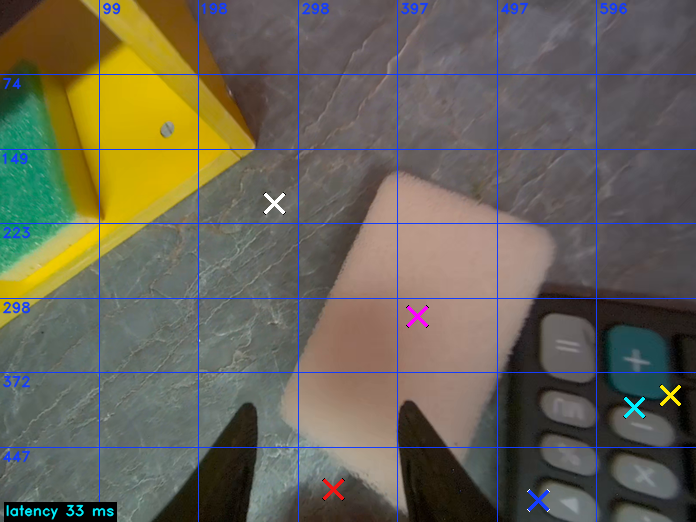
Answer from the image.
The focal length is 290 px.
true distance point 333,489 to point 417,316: 8.9 cm
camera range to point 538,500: 11.0 cm
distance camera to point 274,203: 16.5 cm
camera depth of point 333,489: 14.0 cm
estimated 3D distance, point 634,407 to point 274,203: 16.9 cm
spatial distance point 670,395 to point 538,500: 5.6 cm
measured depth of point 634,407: 11.2 cm
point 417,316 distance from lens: 11.9 cm
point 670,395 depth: 11.2 cm
